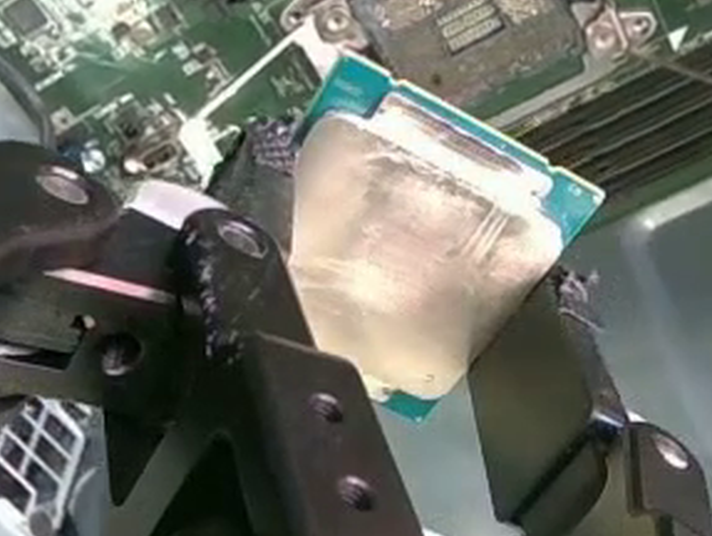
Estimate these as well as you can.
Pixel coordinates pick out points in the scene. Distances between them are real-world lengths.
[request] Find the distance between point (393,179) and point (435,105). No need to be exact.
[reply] 12 mm.
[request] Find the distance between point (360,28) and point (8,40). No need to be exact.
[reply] 114 mm.
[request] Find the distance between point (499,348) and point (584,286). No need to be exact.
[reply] 17 mm.
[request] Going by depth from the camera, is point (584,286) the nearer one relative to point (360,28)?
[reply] Yep.
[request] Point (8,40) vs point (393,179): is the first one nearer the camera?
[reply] Nope.
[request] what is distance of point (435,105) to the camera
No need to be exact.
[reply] 139 mm.
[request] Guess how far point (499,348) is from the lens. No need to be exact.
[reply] 153 mm.
